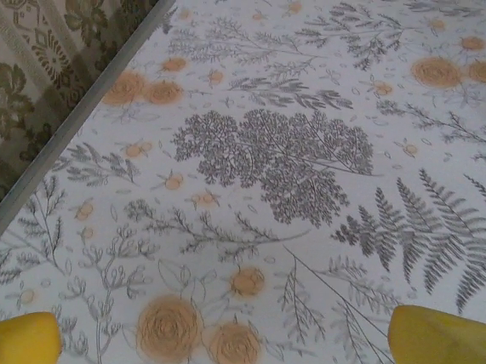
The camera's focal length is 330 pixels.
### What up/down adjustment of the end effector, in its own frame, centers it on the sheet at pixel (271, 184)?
down: 22 mm

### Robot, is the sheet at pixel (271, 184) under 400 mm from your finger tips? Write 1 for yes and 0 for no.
1

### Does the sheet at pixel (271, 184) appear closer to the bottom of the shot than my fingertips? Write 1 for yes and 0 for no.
0

